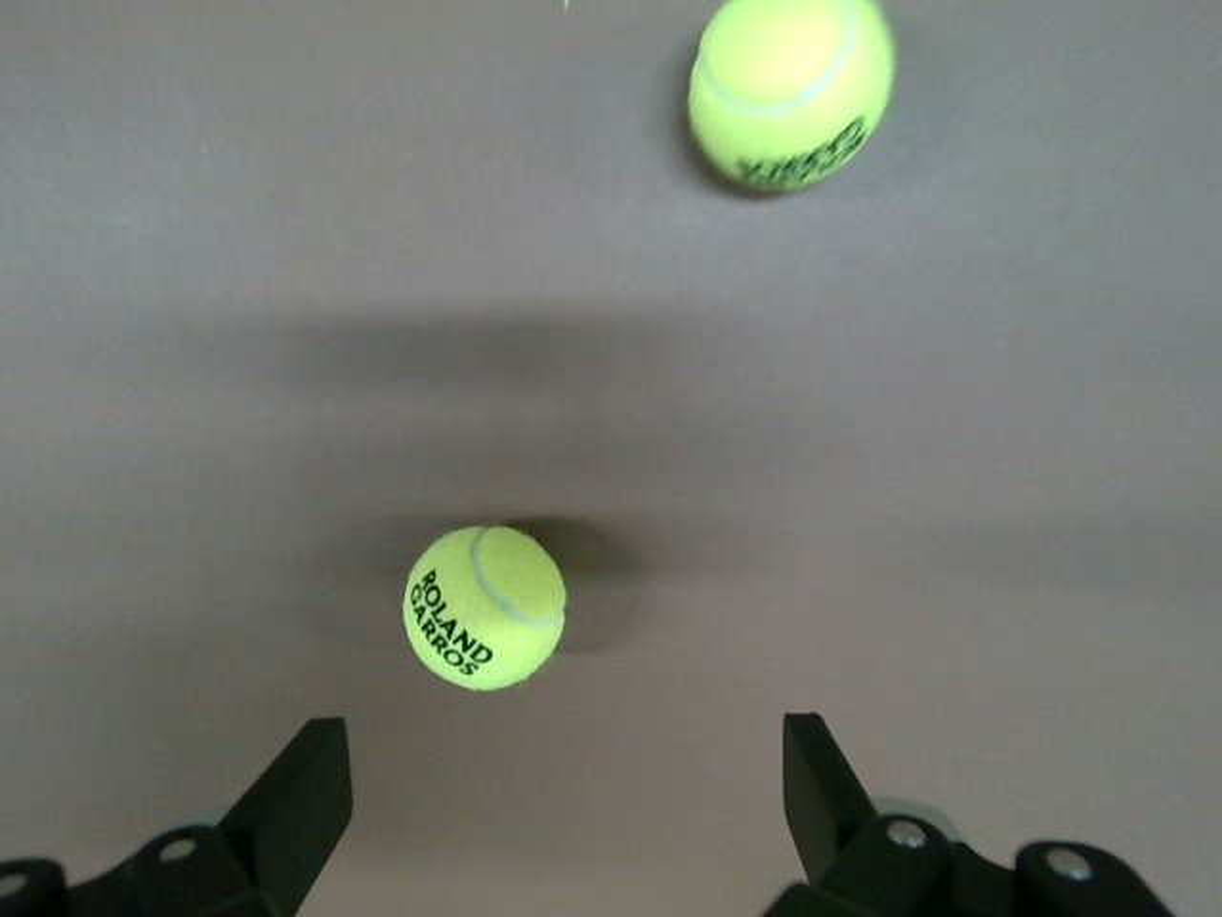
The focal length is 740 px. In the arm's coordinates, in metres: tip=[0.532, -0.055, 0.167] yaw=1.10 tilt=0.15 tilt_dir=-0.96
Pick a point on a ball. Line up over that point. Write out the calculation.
Ball: at (791, 75)
Where the gripper would land: (614, 499)
Gap right in the picture ~ 0.061 m
Gap up in the picture ~ 0.158 m
Picture right, in the arm's axes = (cos(yaw), sin(yaw)) = (cos(1.10), sin(1.10)) = (0.454, 0.891)
Picture up, in the arm's axes = (-sin(yaw), cos(yaw)) = (-0.891, 0.454)
Move = gap right * picture right + gap up * picture up = 0.061 * (0.454, 0.891) + 0.158 * (-0.891, 0.454) = (-0.113, 0.126) m
Goal = tip + move = (0.532, -0.055) + (-0.113, 0.126) = (0.419, 0.071) m
Length of the move = sqrt((-0.113)**2 + 0.126**2) = 0.169 m
Lined up to begin with (within 0.02 m)? 0.169 >= 0.02, so no
